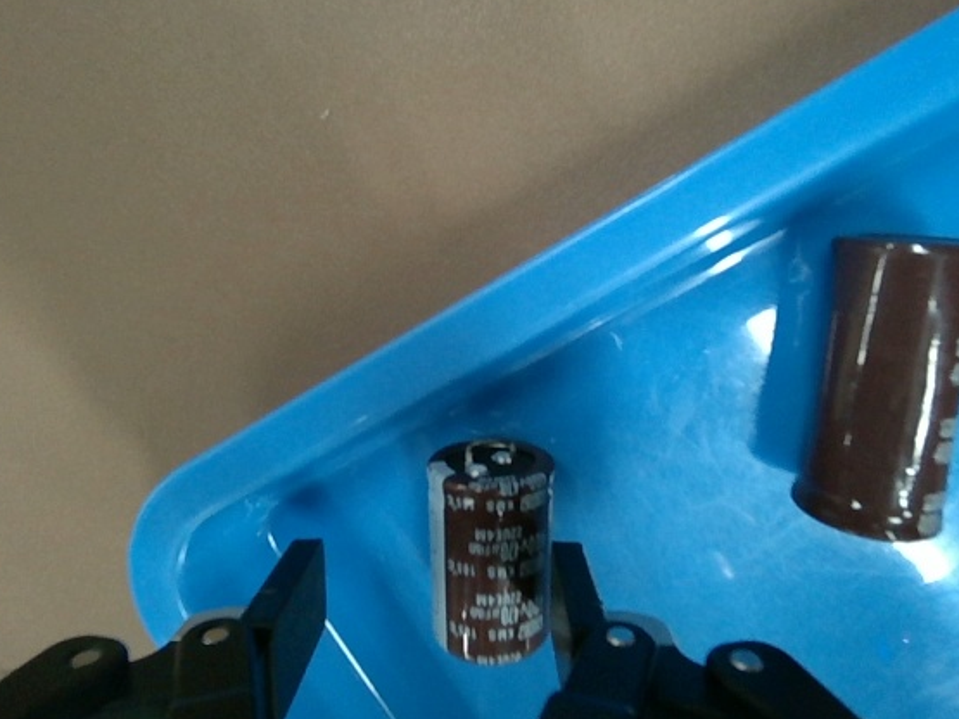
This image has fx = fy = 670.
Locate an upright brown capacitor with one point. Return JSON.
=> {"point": [496, 553]}
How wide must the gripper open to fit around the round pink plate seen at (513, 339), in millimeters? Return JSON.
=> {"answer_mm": null}
